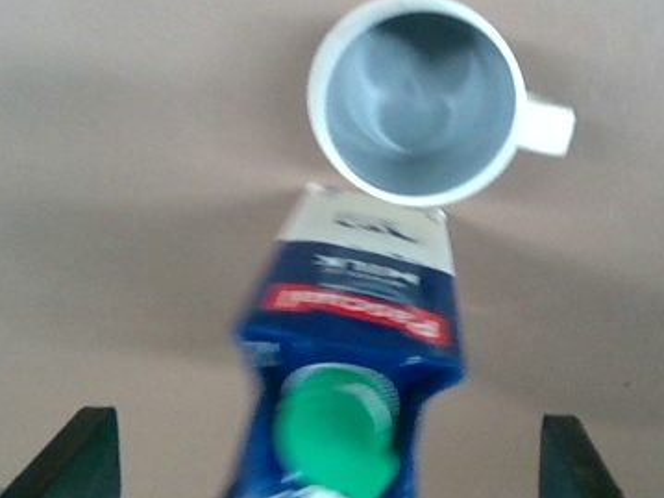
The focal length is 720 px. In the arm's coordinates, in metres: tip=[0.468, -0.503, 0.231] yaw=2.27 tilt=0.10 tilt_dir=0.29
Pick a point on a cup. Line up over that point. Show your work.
Cup: pixel (420, 108)
Spot straight below the gripper: (348, 355)
Error right in the picture: about 0.027 m
Error up in the picture: about 0.063 m
Picture right, in the arm's axes = (cos(yaw), sin(yaw)) = (cos(2.27), sin(2.27)) = (-0.644, 0.765)
Picture up, in the arm's axes = (-sin(yaw), cos(yaw)) = (-0.765, -0.644)
Move = error right * picture right + error up * picture up = 0.027 * (-0.644, 0.765) + 0.063 * (-0.765, -0.644) = (-0.066, -0.020) m
New position = tip + move = (0.468, -0.503) + (-0.066, -0.020) = (0.402, -0.523) m
Length of the move = sqrt((-0.066)^2 + (-0.020)^2) = 0.069 m
Lined up already (within 0.02 m)? 0.069 >= 0.02, so no
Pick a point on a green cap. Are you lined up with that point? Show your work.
Green cap: pixel (335, 413)
Spot straight below the gripper: (348, 355)
Error right in the picture: about -0.002 m
Error up in the picture: about -0.012 m
Picture right, in the arm's axes = (cos(yaw), sin(yaw)) = (cos(2.27), sin(2.27)) = (-0.644, 0.765)
Picture up, in the arm's axes = (-sin(yaw), cos(yaw)) = (-0.765, -0.644)
Move = error right * picture right + error up * picture up = -0.002 * (-0.644, 0.765) + (-0.012) * (-0.765, -0.644) = (0.010, 0.006) m
New position = tip + move = (0.468, -0.503) + (0.010, 0.006) = (0.478, -0.497) m
Length of the move = sqrt(0.010^2 + 0.006^2) = 0.012 m
Lined up (within 0.02 m)? 0.012 < 0.02, so yes
